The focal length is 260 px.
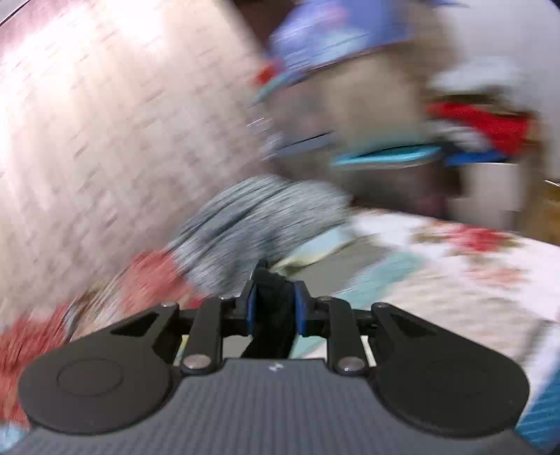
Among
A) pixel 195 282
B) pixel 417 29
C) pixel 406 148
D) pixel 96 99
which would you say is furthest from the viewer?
pixel 96 99

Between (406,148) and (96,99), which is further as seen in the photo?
(96,99)

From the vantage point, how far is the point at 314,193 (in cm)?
79.5

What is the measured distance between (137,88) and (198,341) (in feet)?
4.811

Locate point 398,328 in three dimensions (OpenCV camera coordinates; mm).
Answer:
(37, 31, 68)

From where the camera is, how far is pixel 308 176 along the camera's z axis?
106.2cm

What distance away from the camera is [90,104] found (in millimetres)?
1041

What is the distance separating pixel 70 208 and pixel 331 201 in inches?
50.11

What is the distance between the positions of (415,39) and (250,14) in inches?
53.94

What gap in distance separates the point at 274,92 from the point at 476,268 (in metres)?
0.956

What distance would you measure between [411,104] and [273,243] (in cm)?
50.8

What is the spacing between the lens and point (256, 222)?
2.556ft

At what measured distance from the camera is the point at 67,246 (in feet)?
3.517

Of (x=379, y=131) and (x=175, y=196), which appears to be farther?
(x=175, y=196)

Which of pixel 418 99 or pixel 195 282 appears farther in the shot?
pixel 195 282

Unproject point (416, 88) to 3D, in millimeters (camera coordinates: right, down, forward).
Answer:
(286, -274, 422)

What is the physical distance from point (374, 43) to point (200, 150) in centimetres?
105.2

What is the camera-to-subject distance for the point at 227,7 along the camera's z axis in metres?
1.187

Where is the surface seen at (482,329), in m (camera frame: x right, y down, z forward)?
(0.262, 0.133, 0.234)

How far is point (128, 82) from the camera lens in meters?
1.089

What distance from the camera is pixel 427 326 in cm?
6.7

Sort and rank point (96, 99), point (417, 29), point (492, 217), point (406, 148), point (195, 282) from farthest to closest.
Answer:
point (96, 99) → point (195, 282) → point (406, 148) → point (492, 217) → point (417, 29)

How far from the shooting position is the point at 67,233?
3.504ft
